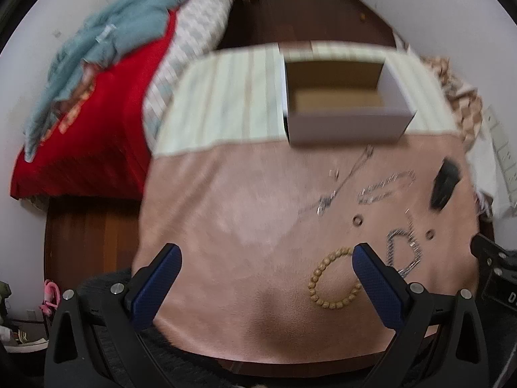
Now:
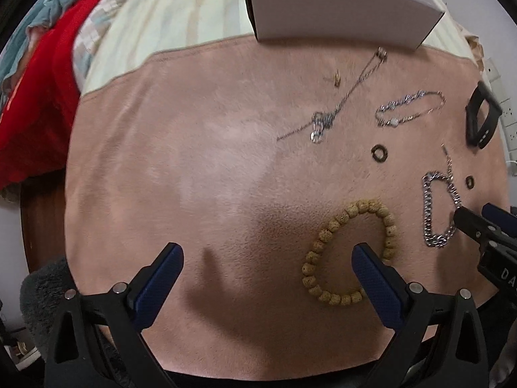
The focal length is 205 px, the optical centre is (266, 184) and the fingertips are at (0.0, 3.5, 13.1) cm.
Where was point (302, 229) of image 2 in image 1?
[309, 262]
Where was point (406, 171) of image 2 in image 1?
[375, 230]
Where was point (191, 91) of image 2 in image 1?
[248, 175]
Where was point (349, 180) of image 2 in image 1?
[337, 236]
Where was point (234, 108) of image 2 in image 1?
[274, 190]
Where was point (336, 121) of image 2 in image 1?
[332, 202]
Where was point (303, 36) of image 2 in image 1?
[318, 142]
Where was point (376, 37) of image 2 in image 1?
[367, 138]
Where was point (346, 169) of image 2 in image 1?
[336, 230]
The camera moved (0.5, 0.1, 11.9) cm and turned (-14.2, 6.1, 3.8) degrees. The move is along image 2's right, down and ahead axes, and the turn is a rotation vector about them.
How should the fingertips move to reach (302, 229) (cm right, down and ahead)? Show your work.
In image 1: (309, 262)
Lens distortion: too large to triangulate
Estimated depth: about 13.9 cm
Right of the camera: about 2.5 cm
Down from the camera: about 3.2 cm
Offset = (right, down, depth) - fingertips = (2.5, 3.2, 13.9) - (0.0, 3.5, 13.1) = (2.5, -0.3, 0.8) cm
Between the fingers? maybe
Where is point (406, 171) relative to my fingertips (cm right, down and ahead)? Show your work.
In image 1: (375, 230)
Lens distortion: too large to triangulate
Estimated depth: about 13.7 cm
Right of the camera: about 11.3 cm
Down from the camera: about -1.0 cm
Offset = (right, down, depth) - fingertips = (11.3, -1.0, 13.7) - (0.0, 3.5, 13.1) = (11.3, -4.5, 0.6) cm
Between the fingers? no
